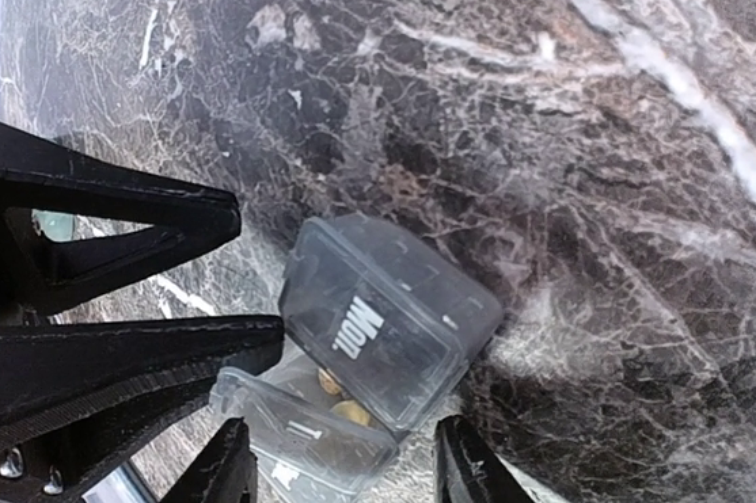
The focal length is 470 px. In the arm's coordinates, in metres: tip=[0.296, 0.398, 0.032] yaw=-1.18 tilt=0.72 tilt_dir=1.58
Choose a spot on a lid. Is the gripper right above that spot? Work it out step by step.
Lid: pixel (319, 458)
Spot straight below the gripper: (345, 438)
Error right in the picture ~ 0.002 m
Error up in the picture ~ 0.002 m
Picture right, in the arm's axes = (cos(yaw), sin(yaw)) = (cos(-1.18), sin(-1.18)) = (0.381, -0.925)
Picture up, in the arm's axes = (-sin(yaw), cos(yaw)) = (0.925, 0.381)
Move = error right * picture right + error up * picture up = 0.002 * (0.381, -0.925) + 0.002 * (0.925, 0.381) = (0.003, -0.001) m
Target = tip + move = (0.296, 0.398) + (0.003, -0.001) = (0.299, 0.397) m
Length of the move = sqrt(0.003**2 + (-0.001)**2) = 0.003 m
Lined up (within 0.02 m)? 0.003 < 0.02, so yes
